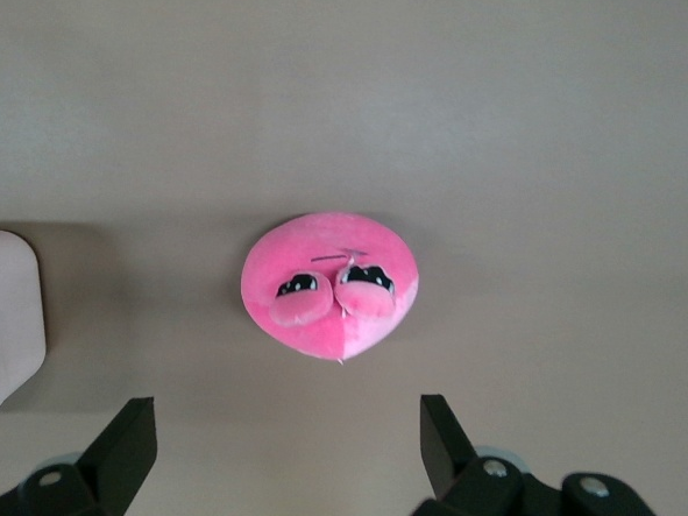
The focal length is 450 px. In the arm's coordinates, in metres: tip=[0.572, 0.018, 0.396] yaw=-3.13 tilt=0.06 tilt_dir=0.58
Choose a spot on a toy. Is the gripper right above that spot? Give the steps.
Toy: pixel (330, 282)
Spot straight below the gripper: (317, 259)
Gap right in the image ≈ 0.012 m
Gap up in the image ≈ -0.015 m
Image right, in the arm's axes = (cos(yaw), sin(yaw)) = (cos(-3.13), sin(-3.13)) = (-1.000, -0.012)
Image up, in the arm's axes = (-sin(yaw), cos(yaw)) = (0.012, -1.000)
Move = gap right × image right + gap up × image up = 0.012 × (-1.000, -0.012) + (-0.015) × (0.012, -1.000) = (-0.012, 0.015) m
Goal = tip + move = (0.572, 0.018) + (-0.012, 0.015) = (0.560, 0.033) m
Length of the move = √((-0.012)² + 0.015²) = 0.019 m
Lined up (within 0.02 m)? 0.019 < 0.02, so yes
